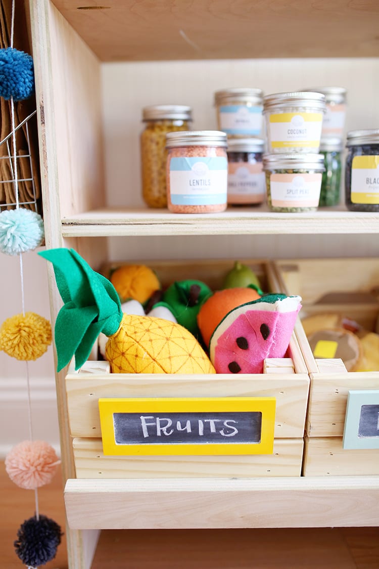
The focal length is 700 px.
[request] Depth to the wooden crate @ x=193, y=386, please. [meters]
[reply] Roughly 0.724 metres
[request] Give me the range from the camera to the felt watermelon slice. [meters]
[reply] Roughly 0.755 metres
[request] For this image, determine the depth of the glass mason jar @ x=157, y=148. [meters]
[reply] Roughly 0.914 metres
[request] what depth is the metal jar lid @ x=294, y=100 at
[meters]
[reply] Roughly 0.799 metres
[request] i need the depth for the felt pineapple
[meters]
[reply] Roughly 0.747 metres
